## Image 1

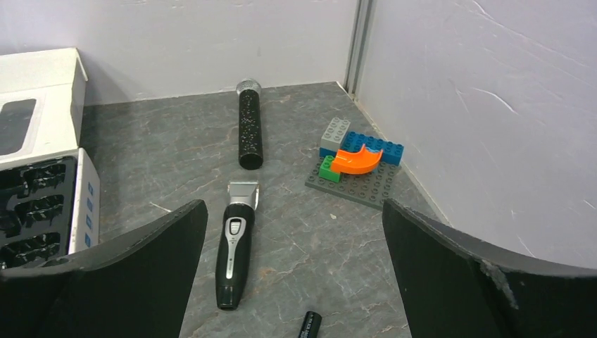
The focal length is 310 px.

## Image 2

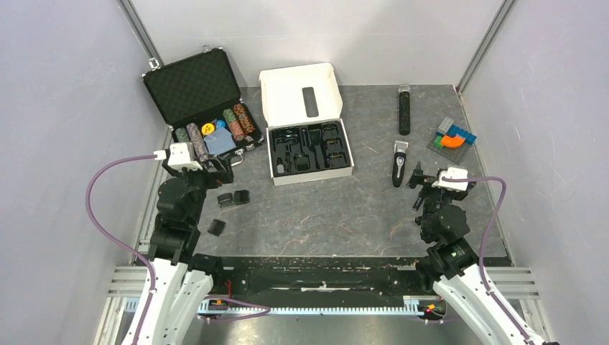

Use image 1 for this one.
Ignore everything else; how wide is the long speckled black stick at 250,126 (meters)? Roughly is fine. Approx. 0.04 m
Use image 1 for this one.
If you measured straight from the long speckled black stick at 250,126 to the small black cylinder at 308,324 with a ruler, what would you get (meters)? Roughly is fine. Approx. 0.33 m
